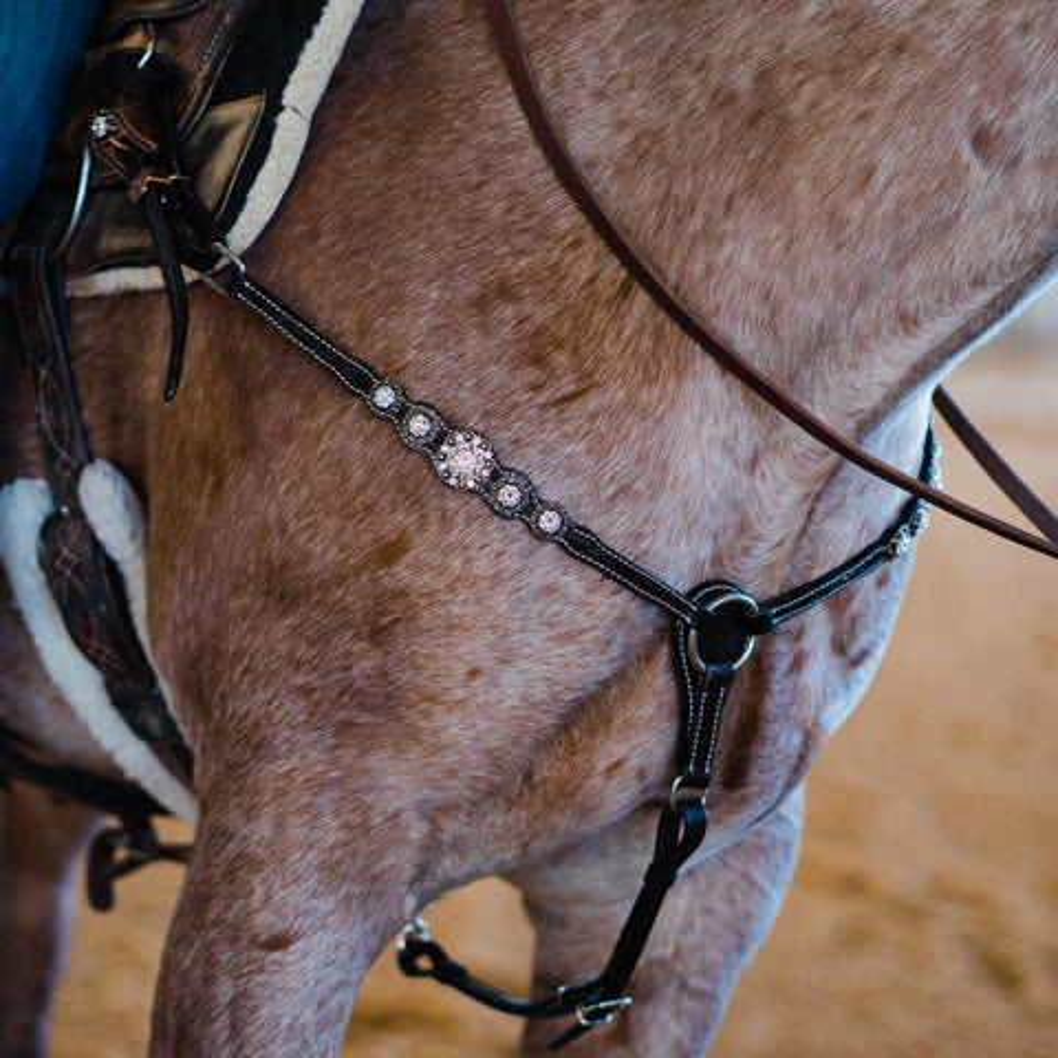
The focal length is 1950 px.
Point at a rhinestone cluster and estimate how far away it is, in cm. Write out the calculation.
Location: (466, 461)
Opposite edges: (371, 389), (563, 532)
Apparent size = sqrt((563 - 371)^2 + (532 - 389)^2) = 239 px
Physical size ≈ 15.7 cm
Distance from the camera = focal length * physical size / apparent size = 1950 * 15.7 / 239 = 128.1 cm
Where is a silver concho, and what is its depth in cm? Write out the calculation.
Location: (466, 461)
Opposite edges: (455, 430), (474, 490)
Apparent size = sqrt((474 - 455)^2 + (490 - 430)^2) = 63 px
Physical size ≈ 4.1 cm
Distance from the camera = focal length * physical size / apparent size = 1950 * 4.1 / 63 = 126.9 cm
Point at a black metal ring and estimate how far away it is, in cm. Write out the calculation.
Location: (713, 609)
Opposite edges: (702, 673), (746, 594)
Apparent size = sqrt((746 - 702)^2 + (673 - 594)^2) = 90 px
Physical size ≈ 6.1 cm
Distance from the camera = focal length * physical size / apparent size = 1950 * 6.1 / 90 = 132.2 cm
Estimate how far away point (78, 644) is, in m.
1.483
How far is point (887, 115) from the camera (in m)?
1.245
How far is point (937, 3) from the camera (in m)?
1.232
